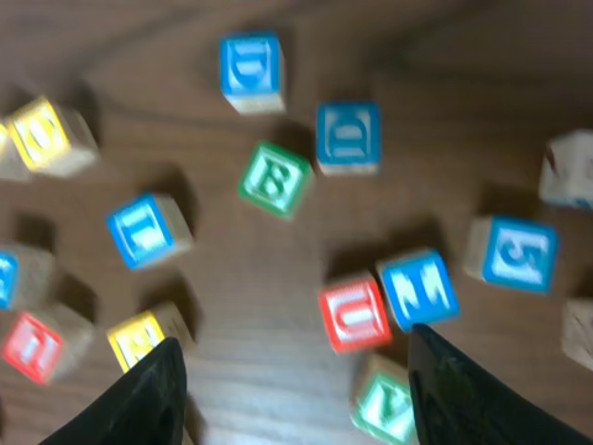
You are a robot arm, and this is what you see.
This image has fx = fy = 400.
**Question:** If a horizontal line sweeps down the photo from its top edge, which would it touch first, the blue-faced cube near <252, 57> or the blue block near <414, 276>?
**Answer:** The blue-faced cube

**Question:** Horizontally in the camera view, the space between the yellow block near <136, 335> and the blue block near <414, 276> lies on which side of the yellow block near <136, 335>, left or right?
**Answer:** Right

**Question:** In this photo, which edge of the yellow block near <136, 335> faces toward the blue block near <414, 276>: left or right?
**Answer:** Right

